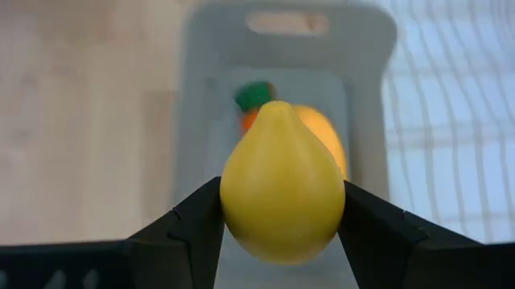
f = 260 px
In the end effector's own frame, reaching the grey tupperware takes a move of 4.7 cm to the right, 4.2 cm up and 14.6 cm forward.
